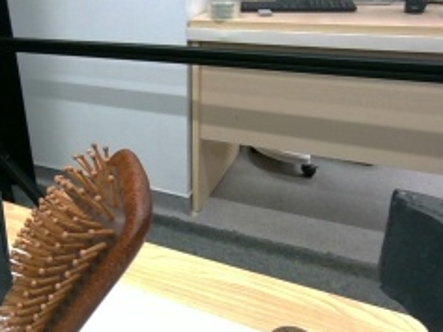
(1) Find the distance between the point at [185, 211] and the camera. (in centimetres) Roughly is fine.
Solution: 165cm
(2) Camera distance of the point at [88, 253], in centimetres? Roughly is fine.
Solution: 17cm
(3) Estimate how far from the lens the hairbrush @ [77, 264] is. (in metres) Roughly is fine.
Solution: 0.17m
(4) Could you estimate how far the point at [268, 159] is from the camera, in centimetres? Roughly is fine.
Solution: 209cm
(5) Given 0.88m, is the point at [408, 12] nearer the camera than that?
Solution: no
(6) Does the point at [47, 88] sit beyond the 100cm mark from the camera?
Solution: yes
